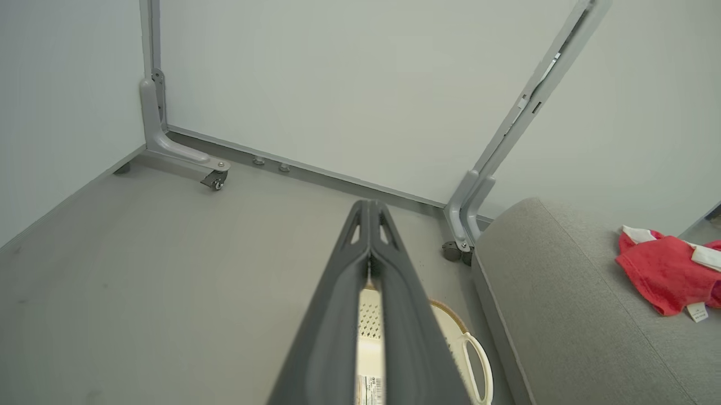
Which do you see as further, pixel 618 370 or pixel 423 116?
pixel 423 116

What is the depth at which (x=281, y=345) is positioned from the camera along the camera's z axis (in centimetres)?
52.2

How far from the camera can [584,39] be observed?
678 millimetres

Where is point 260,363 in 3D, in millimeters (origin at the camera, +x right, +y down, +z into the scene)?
(-179, 306, 486)

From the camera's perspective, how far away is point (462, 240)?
865 mm

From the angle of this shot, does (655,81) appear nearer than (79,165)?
No

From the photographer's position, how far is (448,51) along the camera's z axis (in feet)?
2.29

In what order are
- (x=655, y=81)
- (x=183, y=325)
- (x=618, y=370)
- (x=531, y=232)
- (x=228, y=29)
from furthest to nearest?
1. (x=655, y=81)
2. (x=228, y=29)
3. (x=531, y=232)
4. (x=183, y=325)
5. (x=618, y=370)

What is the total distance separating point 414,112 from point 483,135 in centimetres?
22.9

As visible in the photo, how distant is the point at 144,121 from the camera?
0.66m

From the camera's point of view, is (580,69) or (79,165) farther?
(580,69)

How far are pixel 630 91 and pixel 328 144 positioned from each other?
34.73 inches

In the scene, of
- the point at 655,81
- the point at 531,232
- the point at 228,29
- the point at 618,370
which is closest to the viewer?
the point at 618,370

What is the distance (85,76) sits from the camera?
46.6 cm

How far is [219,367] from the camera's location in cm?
46.2

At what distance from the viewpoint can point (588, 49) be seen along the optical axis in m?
0.69

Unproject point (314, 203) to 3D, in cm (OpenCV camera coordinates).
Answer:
(-14.6, 3.1, 87.2)

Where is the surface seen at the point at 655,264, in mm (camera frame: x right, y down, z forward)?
(471, 114, 416)

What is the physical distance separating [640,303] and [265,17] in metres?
0.93

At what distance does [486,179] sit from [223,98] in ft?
2.76

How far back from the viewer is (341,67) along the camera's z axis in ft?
2.35

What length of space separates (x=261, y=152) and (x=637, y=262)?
2.978 ft

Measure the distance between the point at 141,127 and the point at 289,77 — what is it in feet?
1.26
